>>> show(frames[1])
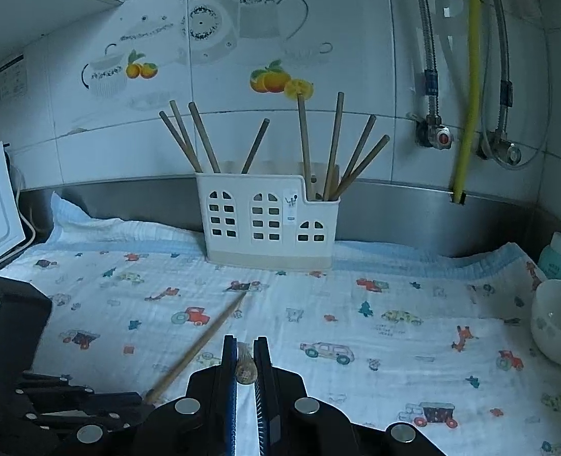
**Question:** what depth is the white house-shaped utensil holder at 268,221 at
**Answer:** approximately 42.2 cm

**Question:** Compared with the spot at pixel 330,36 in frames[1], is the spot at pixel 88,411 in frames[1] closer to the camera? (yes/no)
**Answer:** yes

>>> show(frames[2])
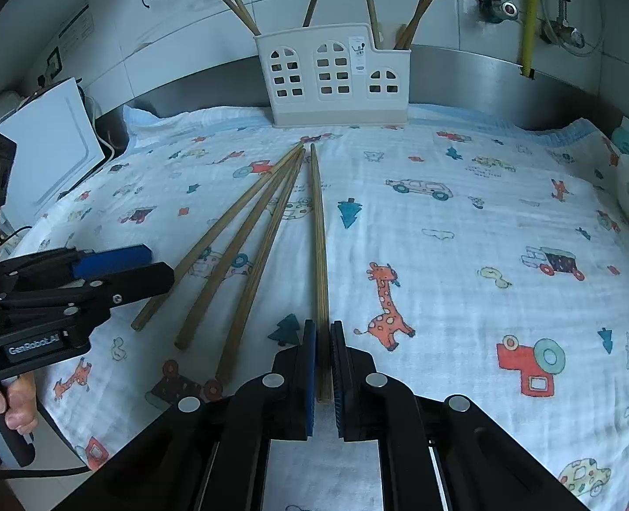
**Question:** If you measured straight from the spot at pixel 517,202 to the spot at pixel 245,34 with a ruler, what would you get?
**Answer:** approximately 46.9 cm

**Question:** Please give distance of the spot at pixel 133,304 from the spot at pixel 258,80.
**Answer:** approximately 40.2 cm

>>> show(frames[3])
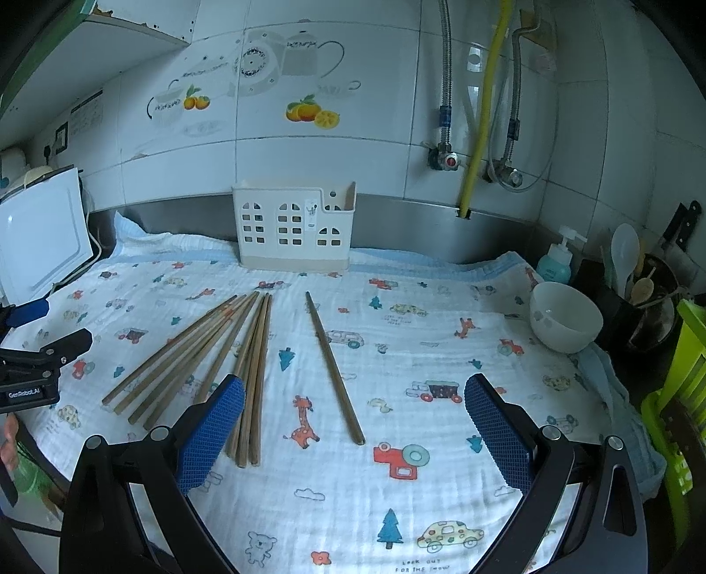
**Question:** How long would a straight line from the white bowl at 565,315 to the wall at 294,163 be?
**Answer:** approximately 53.7 cm

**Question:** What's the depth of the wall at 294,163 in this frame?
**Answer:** approximately 45.4 cm

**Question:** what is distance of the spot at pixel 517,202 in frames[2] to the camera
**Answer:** approximately 18.1 cm

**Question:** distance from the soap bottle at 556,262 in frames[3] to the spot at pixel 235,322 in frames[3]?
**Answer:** approximately 50.5 cm

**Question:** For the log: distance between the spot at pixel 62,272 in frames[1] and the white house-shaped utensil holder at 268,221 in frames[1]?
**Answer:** approximately 35.4 cm

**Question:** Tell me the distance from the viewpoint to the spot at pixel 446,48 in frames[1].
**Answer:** approximately 40.1 cm

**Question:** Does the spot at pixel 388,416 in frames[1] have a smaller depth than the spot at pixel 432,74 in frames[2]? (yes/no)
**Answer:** yes

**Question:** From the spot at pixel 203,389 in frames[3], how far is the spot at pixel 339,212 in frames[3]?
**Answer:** approximately 30.0 cm

